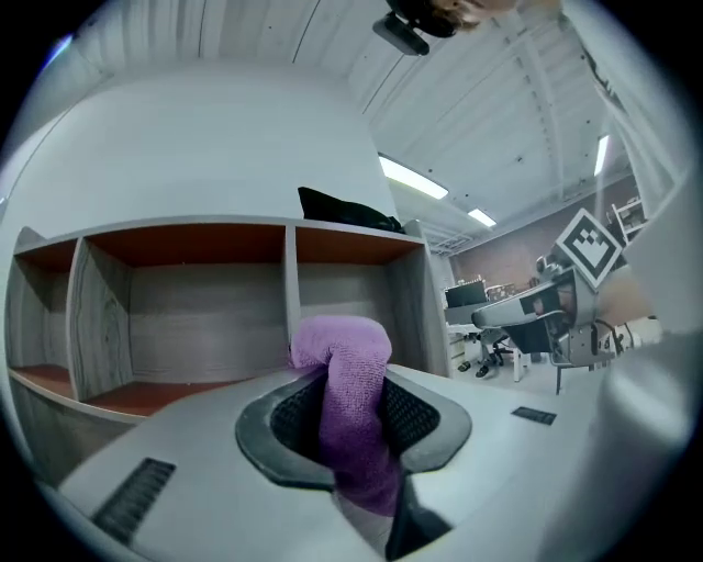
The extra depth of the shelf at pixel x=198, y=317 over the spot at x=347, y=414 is 14.9 cm.
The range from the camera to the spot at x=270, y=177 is 34.7 cm.
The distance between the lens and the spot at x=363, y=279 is 38.8 cm.
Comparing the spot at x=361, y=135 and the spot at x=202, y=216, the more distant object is the spot at x=361, y=135.
